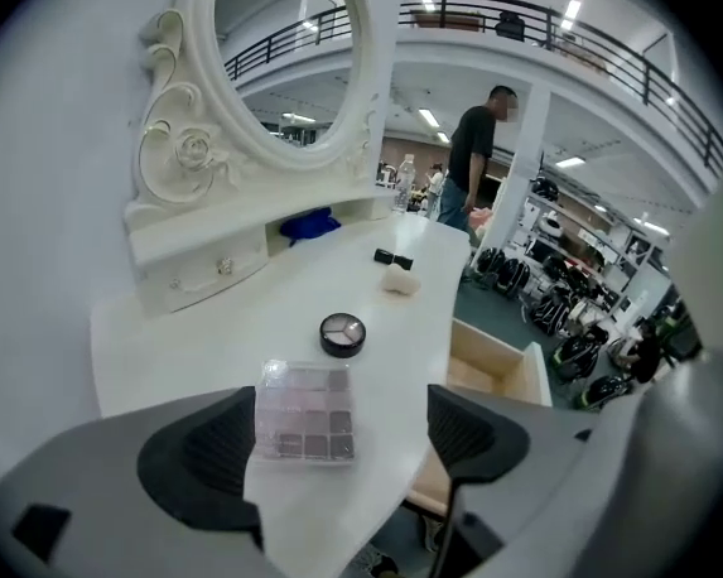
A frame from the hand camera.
From the lens, the point at 317,288 is about 27.1 centimeters away.
From the lens, the round compact seen at 341,335 is about 18.9 centimeters away.
From the lens, the point at 424,433 is about 13.7 centimeters away.
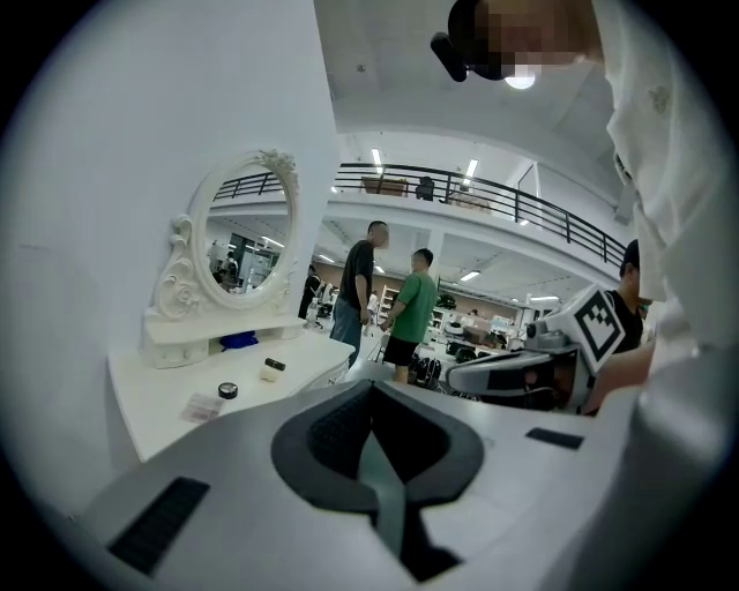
From the lens, the point at 348,321 is about 158.6 centimeters away.
From the lens, the point at 482,191 is about 281.7 centimeters away.
From the lens, the point at 433,186 is about 292.8 centimeters away.
